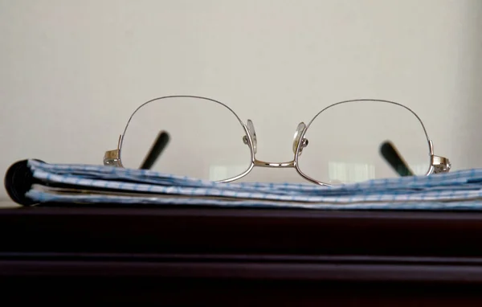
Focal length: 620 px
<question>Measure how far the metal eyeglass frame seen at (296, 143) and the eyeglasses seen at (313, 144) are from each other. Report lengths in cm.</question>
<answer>2.9 cm</answer>
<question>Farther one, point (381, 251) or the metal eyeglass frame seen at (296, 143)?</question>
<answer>The metal eyeglass frame seen at (296, 143)</answer>
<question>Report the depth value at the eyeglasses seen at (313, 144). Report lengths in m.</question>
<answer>0.278 m</answer>
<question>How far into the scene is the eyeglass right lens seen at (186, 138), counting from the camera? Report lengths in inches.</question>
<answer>10.9 in</answer>
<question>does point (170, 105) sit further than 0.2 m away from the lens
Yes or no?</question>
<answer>Yes</answer>
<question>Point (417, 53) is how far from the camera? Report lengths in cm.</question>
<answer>28.3 cm</answer>
